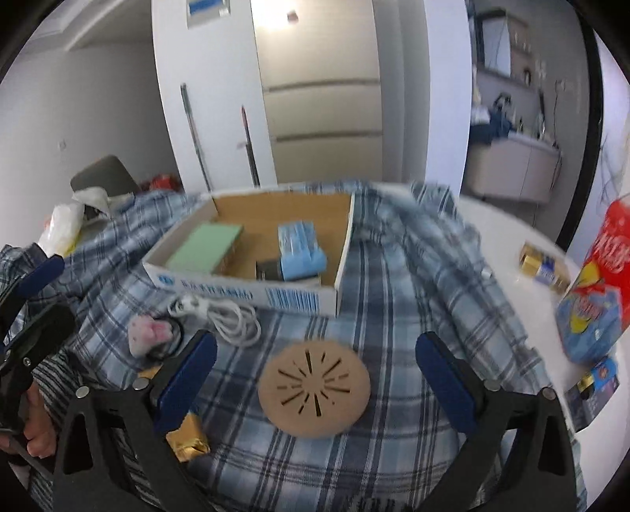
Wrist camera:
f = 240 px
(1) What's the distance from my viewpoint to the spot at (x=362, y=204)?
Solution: About 14.7 inches.
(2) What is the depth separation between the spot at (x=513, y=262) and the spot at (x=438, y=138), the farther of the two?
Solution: About 29.0 inches.
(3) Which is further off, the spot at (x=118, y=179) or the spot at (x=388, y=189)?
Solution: The spot at (x=118, y=179).
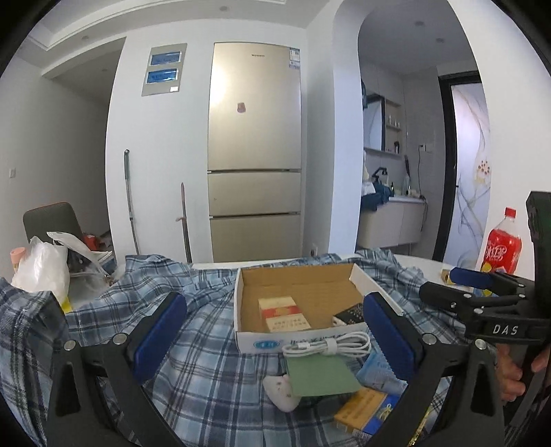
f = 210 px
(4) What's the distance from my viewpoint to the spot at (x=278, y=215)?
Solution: About 47.8 inches.
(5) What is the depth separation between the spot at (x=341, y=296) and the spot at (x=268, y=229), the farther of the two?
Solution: About 33.2 inches.
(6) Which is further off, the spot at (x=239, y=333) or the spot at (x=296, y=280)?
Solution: The spot at (x=296, y=280).
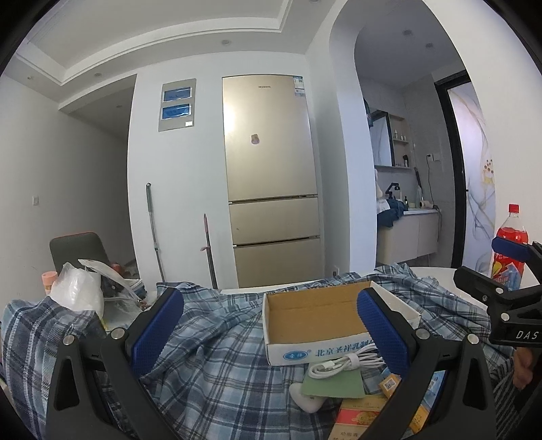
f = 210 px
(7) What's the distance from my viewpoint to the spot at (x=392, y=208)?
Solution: About 54.1 inches.
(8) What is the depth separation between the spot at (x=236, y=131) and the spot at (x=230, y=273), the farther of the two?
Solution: About 24.0 inches.
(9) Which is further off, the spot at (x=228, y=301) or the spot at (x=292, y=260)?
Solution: The spot at (x=292, y=260).
